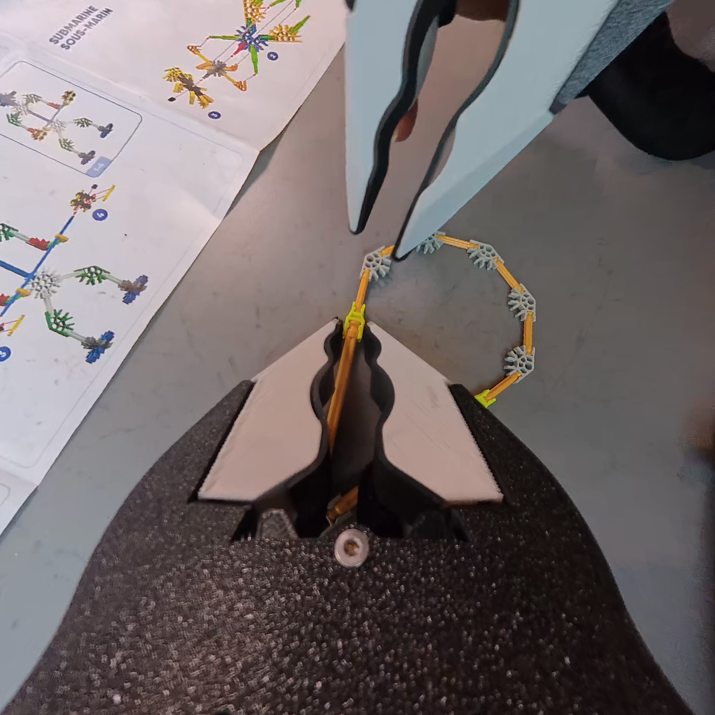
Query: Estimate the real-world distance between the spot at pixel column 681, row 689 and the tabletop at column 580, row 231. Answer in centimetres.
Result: roughly 23.5cm
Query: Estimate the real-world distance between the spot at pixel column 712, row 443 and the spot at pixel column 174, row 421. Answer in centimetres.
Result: roughly 28.0cm
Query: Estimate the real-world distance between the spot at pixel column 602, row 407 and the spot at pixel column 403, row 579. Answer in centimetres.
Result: roughly 17.0cm
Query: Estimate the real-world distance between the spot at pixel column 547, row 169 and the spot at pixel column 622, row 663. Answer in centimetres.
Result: roughly 24.3cm
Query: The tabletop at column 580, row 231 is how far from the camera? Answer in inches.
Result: roughly 7.4in
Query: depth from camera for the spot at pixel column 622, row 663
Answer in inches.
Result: roughly 1.7in
